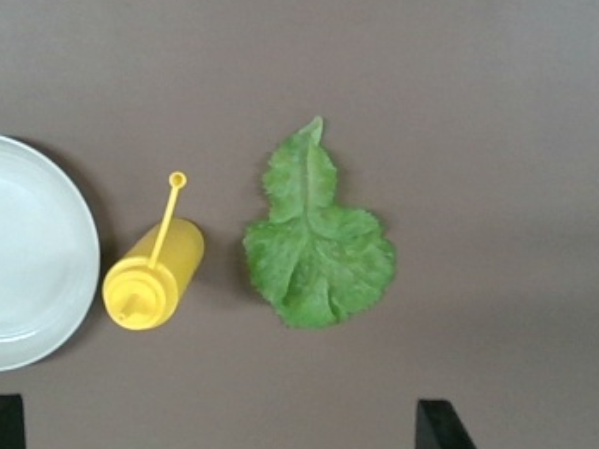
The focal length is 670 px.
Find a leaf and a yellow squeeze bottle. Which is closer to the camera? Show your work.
Leaf: at (321, 259), depth ≈ 53.7 cm
Yellow squeeze bottle: at (145, 285), depth ≈ 40.3 cm
Comparison: 40.3 < 53.7
Answer: yellow squeeze bottle
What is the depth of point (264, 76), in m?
0.537
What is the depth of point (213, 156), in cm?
54.6
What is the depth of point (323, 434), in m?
0.573
